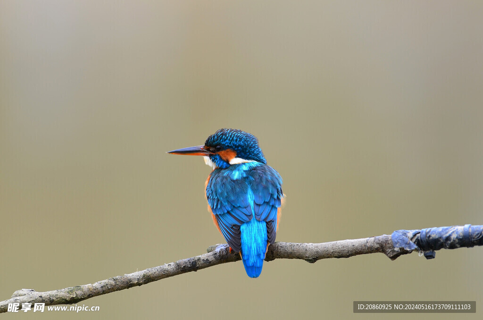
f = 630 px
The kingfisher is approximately 0.06 meters in width.
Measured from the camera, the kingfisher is 0.52 meters away.
